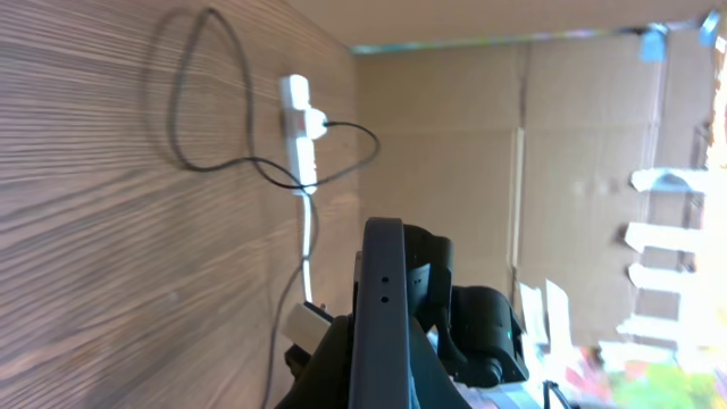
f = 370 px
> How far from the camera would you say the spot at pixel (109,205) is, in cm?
31.7
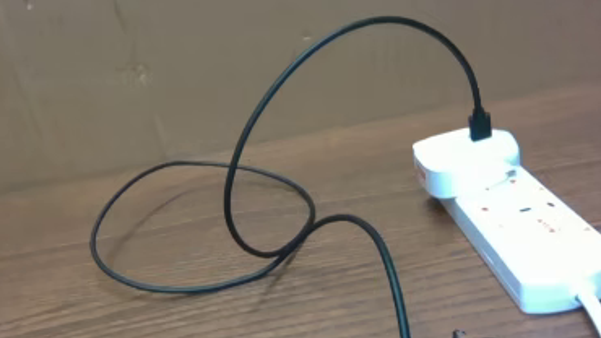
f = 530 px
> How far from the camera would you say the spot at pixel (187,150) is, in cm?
63.7
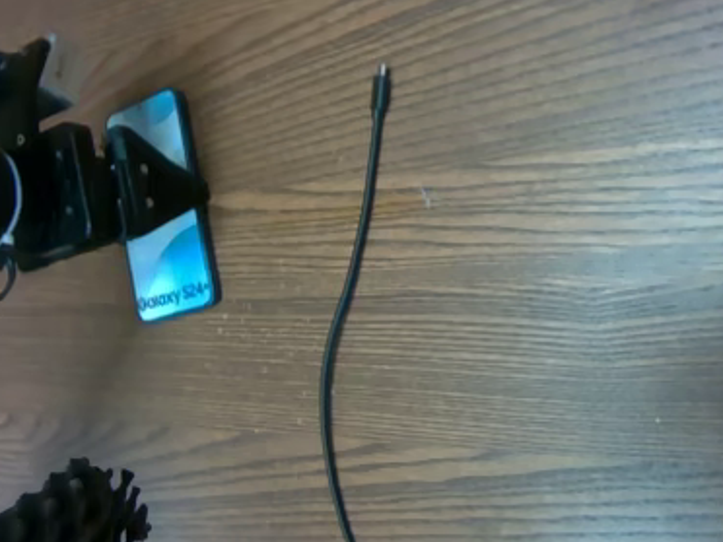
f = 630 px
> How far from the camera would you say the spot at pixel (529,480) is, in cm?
33.8
